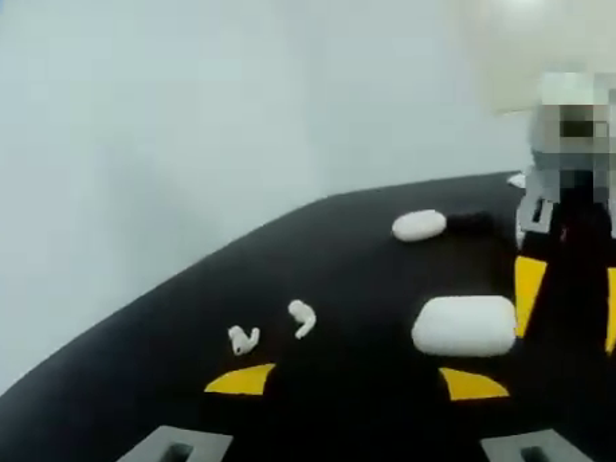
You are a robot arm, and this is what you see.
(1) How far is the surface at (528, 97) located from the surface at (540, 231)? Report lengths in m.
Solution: About 0.560 m
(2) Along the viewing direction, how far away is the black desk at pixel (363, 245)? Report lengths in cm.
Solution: About 34.8 cm
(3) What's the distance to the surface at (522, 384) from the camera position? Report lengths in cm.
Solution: About 8.6 cm
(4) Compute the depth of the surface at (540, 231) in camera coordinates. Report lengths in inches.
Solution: About 5.3 in
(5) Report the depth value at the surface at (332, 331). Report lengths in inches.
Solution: About 7.6 in
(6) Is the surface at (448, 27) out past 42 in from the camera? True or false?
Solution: False
